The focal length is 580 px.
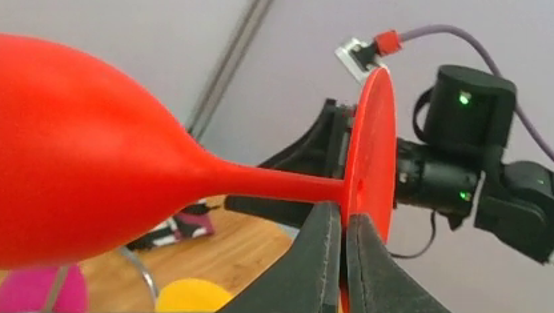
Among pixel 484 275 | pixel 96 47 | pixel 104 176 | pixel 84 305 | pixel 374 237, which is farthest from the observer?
pixel 484 275

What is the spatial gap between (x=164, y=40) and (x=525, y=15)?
53.0cm

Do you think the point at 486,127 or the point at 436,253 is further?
the point at 436,253

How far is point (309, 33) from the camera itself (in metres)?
0.957

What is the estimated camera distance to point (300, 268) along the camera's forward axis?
0.099 metres

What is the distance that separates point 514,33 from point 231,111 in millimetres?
526

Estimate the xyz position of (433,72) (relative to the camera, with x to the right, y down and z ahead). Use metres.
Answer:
(0.240, -0.128, 0.857)

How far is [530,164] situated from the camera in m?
0.482

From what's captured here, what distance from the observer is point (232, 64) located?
104.2 centimetres

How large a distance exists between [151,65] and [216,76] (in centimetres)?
17.1

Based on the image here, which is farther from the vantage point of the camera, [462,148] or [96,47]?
[96,47]

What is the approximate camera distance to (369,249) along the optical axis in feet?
0.353

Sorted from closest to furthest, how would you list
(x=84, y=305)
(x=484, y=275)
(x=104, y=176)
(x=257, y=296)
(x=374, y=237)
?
(x=257, y=296)
(x=374, y=237)
(x=104, y=176)
(x=84, y=305)
(x=484, y=275)

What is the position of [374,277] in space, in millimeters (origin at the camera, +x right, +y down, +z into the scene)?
(16, 20, 93)

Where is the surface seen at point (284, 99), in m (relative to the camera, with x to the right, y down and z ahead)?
(0.015, -0.101, 1.014)

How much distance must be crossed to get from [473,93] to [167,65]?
0.610 metres

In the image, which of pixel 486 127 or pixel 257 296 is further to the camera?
pixel 486 127

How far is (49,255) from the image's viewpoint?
150mm

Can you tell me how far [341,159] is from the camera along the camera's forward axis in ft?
1.459

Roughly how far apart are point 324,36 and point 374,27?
0.305ft

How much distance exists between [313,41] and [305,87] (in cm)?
7.9

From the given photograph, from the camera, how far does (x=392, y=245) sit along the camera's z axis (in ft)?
3.154

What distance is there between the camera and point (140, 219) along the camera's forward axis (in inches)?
5.97
